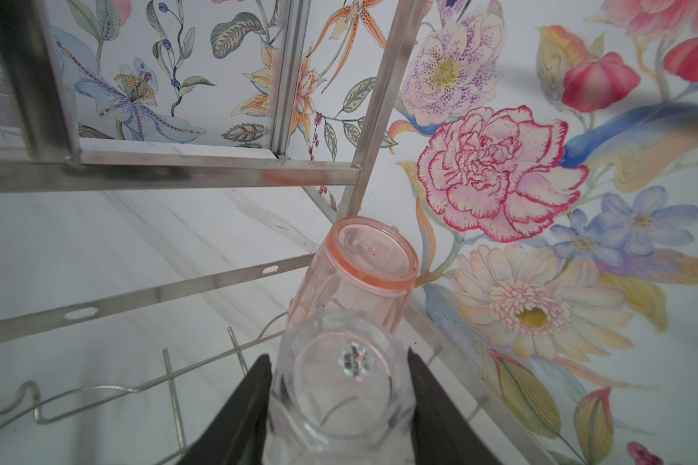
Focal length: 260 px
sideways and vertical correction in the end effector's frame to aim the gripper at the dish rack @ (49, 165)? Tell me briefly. Shift 0.101 metres left and 0.062 metres up.
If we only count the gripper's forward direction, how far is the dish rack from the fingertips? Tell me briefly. Looks like 0.031 metres.
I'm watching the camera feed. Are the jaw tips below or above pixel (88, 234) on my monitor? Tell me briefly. In the picture, the jaw tips are below pixel (88, 234).
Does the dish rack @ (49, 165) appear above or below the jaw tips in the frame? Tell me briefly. In the frame, the dish rack @ (49, 165) is above the jaw tips.
